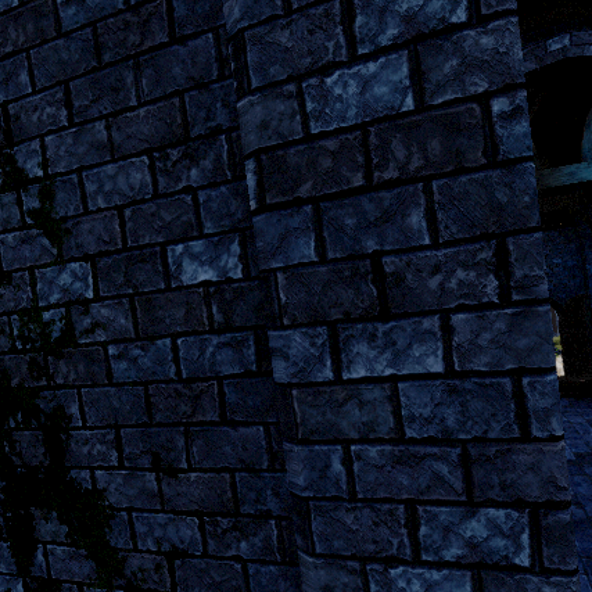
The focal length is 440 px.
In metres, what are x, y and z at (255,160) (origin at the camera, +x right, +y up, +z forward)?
(-0.13, 0.43, 1.40)

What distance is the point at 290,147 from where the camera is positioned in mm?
1359

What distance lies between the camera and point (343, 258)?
1.33 metres

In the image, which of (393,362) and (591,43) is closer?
(393,362)

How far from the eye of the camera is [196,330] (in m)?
1.85

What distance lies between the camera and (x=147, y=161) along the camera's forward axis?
1873 mm

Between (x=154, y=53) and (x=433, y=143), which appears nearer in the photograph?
(x=433, y=143)

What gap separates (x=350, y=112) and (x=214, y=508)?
1.63m

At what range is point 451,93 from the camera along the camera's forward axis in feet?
3.93

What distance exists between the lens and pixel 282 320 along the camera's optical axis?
1407mm

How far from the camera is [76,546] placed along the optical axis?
2160 millimetres

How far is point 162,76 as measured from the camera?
1.82 m

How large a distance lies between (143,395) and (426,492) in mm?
1260

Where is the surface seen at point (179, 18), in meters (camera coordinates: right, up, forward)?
(-0.46, 1.10, 1.78)

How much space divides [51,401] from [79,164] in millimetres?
1123

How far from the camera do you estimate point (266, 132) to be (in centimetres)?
138

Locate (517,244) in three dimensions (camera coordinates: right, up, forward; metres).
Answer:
(0.59, 0.14, 1.17)

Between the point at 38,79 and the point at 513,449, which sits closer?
the point at 513,449

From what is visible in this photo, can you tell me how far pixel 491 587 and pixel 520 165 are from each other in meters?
1.18

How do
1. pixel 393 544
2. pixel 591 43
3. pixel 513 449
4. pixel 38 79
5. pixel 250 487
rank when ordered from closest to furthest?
pixel 513 449, pixel 393 544, pixel 250 487, pixel 38 79, pixel 591 43

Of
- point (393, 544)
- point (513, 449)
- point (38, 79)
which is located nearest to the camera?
point (513, 449)

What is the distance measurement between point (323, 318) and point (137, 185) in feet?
3.51

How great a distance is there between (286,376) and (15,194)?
1.65 metres
